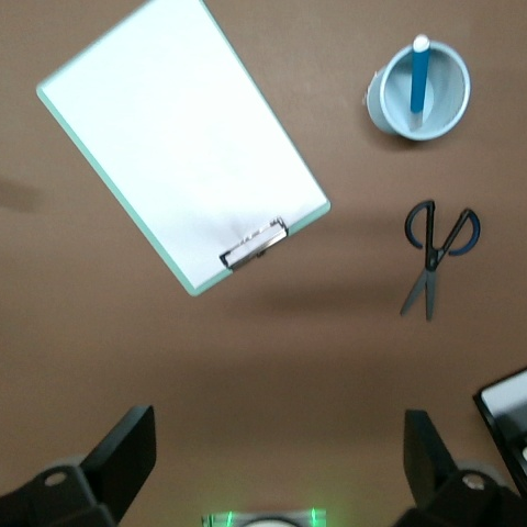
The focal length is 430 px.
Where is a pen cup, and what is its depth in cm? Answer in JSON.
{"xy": [448, 70], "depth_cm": 43.7}
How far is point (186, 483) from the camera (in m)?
0.646
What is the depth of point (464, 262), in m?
0.565
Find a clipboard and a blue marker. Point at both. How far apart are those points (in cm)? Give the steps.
Clipboard: pixel (158, 103), depth ≈ 50.2 cm
Blue marker: pixel (422, 44), depth ≈ 39.2 cm
Offset across the image ≈ 28.5 cm
Depth offset = 50.2 - 39.2 = 11.0 cm
Straight-line distance = √(offset across the image² + depth offset²) = √(28.5² + 11.0²) = 30.5 cm
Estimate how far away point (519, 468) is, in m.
0.509
